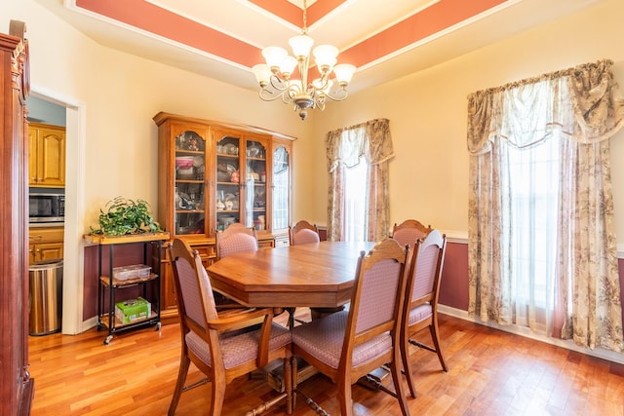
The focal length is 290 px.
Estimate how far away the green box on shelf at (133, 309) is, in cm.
268.2
